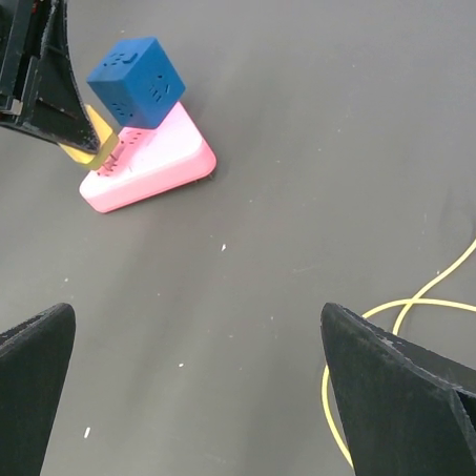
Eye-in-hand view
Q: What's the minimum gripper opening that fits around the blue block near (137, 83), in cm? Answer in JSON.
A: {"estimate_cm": 7.6}
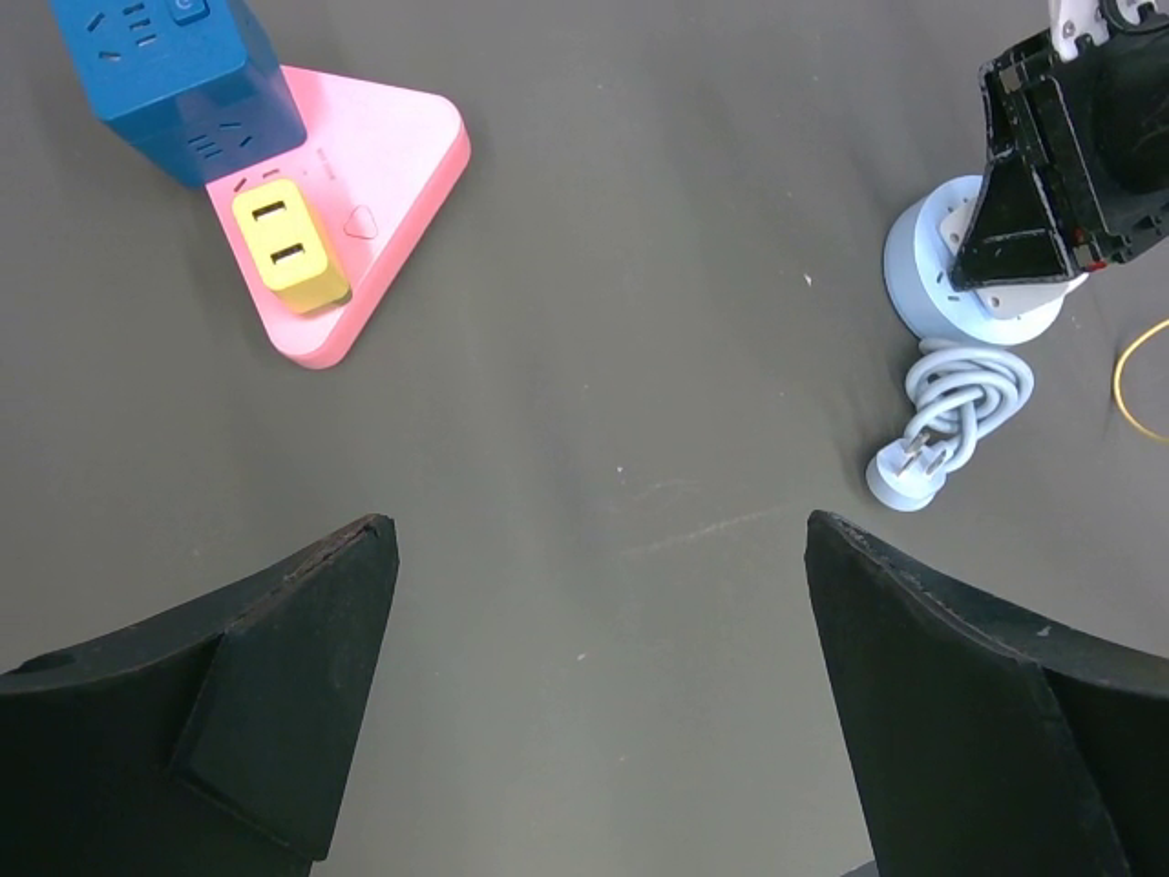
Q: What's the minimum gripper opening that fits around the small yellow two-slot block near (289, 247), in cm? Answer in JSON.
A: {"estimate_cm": 2.8}
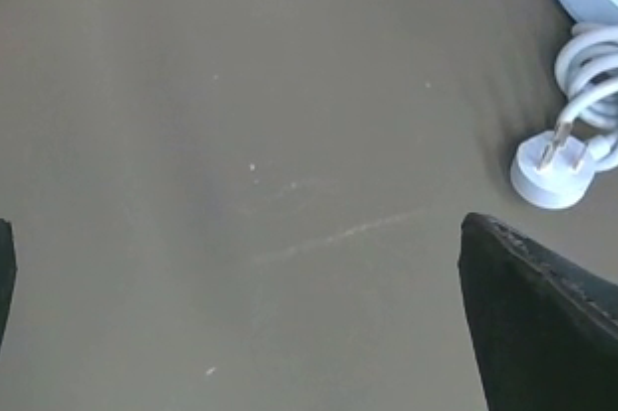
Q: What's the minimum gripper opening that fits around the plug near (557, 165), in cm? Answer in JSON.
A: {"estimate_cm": 4.0}
